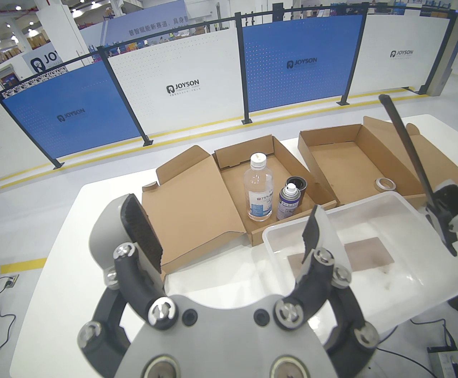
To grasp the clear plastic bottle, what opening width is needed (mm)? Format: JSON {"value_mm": 60}
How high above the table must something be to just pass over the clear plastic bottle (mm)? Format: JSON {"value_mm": 183}
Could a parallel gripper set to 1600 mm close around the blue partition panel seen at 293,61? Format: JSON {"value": true}
